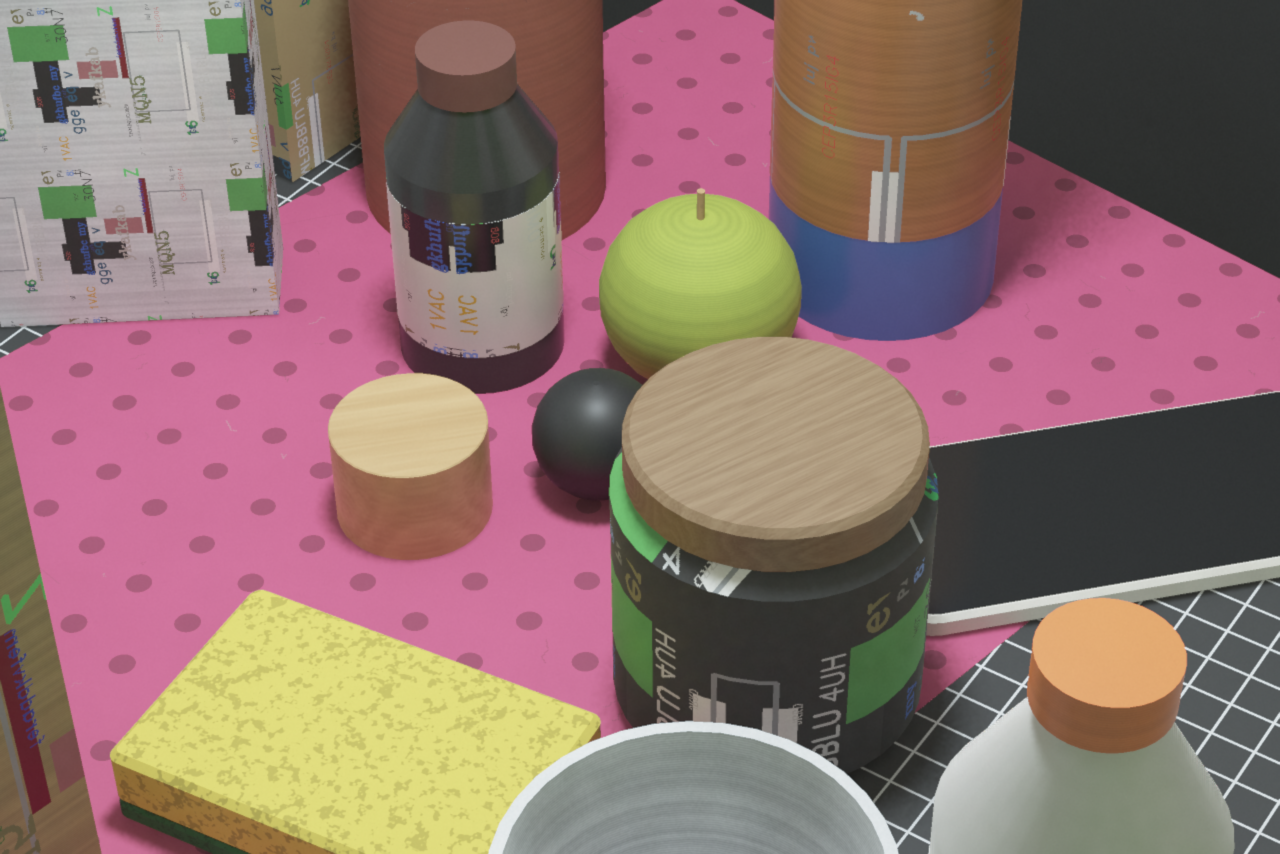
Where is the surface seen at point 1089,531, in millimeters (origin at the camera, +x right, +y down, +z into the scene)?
(132, 31, 773)

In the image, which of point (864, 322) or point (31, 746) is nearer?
point (31, 746)

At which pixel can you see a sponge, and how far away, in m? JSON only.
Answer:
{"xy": [335, 742], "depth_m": 0.690}

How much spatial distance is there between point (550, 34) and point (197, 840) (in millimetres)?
292

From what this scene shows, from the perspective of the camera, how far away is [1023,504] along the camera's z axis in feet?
2.565

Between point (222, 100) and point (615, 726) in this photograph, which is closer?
point (615, 726)

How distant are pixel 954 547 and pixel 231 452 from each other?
0.225 m

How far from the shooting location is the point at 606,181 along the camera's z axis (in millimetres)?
923

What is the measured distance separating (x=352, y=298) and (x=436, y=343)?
59 millimetres

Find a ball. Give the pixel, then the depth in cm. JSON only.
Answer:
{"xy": [582, 430], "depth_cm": 77.0}

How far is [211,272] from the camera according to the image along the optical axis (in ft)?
2.798

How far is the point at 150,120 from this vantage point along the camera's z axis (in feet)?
2.668

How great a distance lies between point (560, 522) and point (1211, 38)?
0.451 m

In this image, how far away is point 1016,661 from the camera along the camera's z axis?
74.5 cm

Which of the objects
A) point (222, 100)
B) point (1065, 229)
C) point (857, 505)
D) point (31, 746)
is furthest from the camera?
point (1065, 229)

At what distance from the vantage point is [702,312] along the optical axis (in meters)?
0.795

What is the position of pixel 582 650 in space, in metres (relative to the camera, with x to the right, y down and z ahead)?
(-0.016, 0.064, 0.749)

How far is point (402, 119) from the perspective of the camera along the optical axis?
31.34 inches

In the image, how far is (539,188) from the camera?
79.6 centimetres
